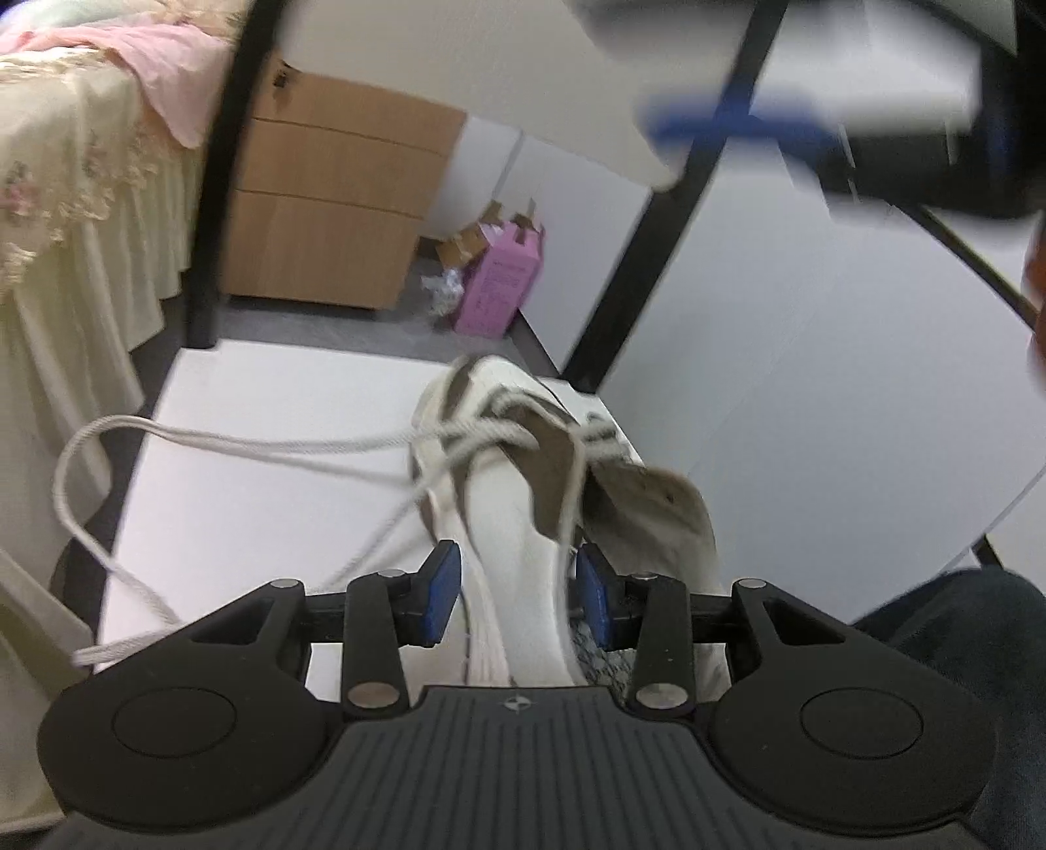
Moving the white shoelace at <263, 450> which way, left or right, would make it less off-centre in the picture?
right

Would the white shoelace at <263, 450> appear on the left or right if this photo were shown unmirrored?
left

